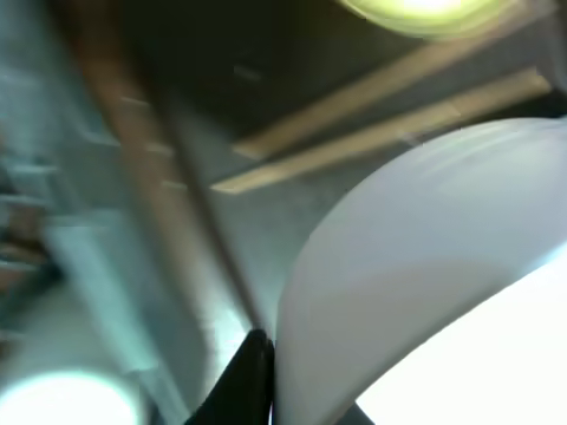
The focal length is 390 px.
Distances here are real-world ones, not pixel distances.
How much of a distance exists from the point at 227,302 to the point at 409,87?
0.616ft

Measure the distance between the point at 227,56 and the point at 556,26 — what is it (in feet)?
0.763

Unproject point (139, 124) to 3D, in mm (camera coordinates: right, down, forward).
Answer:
(-87, -53, 230)

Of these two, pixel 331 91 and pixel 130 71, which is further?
pixel 331 91

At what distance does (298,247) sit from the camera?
0.844 feet

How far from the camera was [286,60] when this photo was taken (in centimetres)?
24.2

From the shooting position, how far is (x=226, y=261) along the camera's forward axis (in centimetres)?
25.0

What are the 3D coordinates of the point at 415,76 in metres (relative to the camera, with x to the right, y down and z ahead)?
(0.088, -0.091, 0.258)

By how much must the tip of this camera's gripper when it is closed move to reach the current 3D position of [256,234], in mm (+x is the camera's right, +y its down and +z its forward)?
(-14, -20, 156)

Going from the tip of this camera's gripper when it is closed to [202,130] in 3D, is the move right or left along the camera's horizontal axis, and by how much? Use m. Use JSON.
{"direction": "left", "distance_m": 0.047}

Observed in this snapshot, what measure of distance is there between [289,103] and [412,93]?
0.084m

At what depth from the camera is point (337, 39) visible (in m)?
0.246

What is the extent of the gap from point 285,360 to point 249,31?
0.705 ft

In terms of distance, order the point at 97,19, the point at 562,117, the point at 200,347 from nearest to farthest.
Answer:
the point at 97,19
the point at 200,347
the point at 562,117

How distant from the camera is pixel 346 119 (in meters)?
0.253

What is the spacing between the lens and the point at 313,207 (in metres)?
0.256

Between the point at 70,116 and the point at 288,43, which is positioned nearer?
the point at 70,116

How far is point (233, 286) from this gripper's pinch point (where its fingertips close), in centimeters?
16.1

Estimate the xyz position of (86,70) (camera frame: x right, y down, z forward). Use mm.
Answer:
(-116, -84, 222)

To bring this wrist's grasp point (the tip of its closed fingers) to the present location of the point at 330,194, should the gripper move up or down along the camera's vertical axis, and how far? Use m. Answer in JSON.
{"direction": "up", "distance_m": 0.046}

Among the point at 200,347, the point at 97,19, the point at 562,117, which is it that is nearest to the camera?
the point at 97,19

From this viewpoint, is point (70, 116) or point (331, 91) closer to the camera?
point (70, 116)

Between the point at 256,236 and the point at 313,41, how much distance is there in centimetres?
13.0

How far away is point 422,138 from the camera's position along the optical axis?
26.4 cm

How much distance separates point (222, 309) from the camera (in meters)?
0.253

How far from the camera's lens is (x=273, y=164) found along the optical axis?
9.75 inches

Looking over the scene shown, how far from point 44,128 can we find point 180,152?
7.7cm
